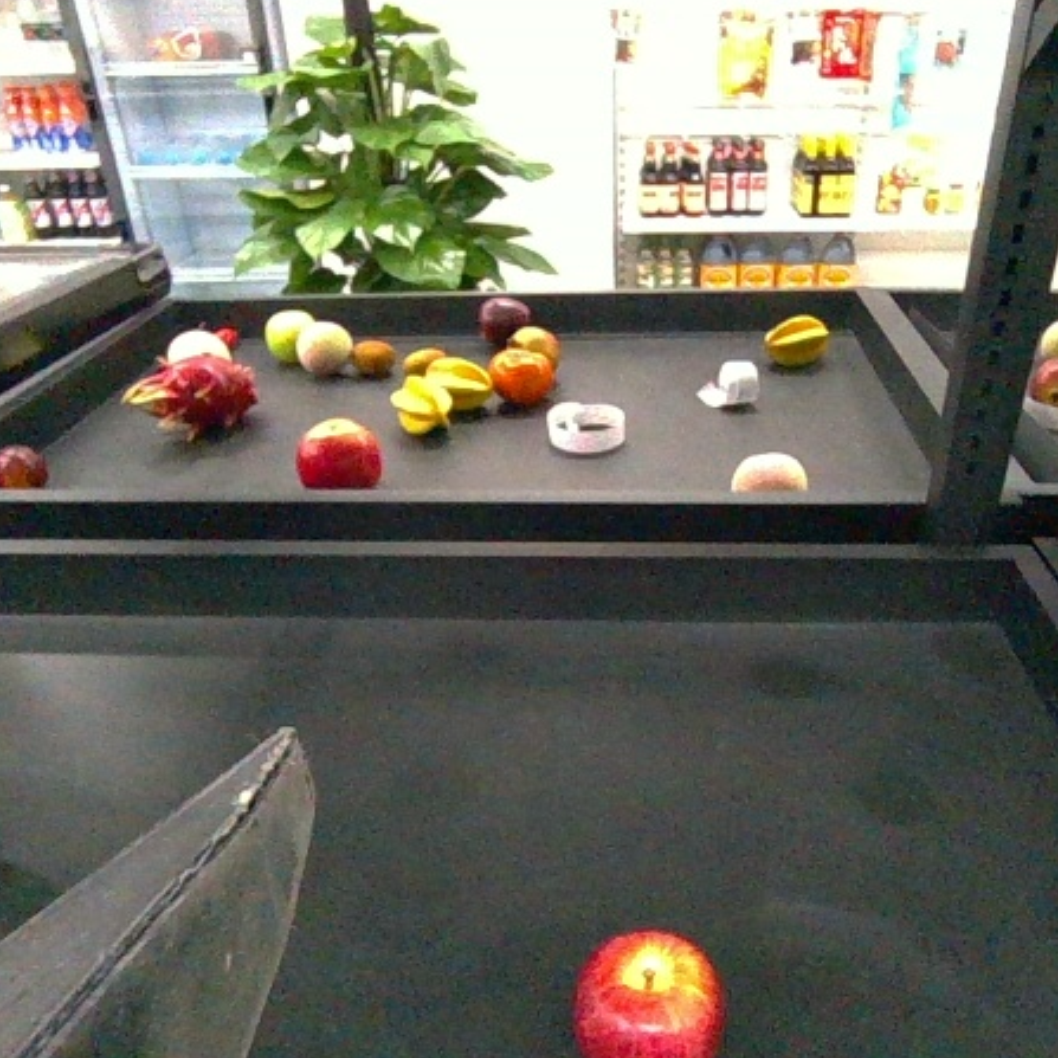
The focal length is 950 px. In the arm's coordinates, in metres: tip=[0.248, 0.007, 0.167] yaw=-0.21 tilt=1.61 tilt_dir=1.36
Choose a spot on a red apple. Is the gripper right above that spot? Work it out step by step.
Red apple: at (647, 1009)
Going straight down, the gripper lands: below the image
Offset right in the image ≈ 0.004 m
Offset up in the image ≈ 0.221 m
Image right, in the arm's axes = (cos(yaw), sin(yaw)) = (cos(-0.21), sin(-0.21)) = (0.978, -0.208)
Image up, in the arm's axes = (-sin(yaw), cos(yaw)) = (0.208, 0.978)
Move = offset right * image right + offset up * image up = 0.004 * (0.978, -0.208) + 0.221 * (0.208, 0.978) = (0.050, 0.215) m
Goal = tip + move = (0.248, 0.007) + (0.050, 0.215) = (0.298, 0.222) m
Distance to move = sqrt(0.050^2 + 0.215^2) = 0.221 m
Lined up (within 0.02 m)? 0.221 >= 0.02, so no
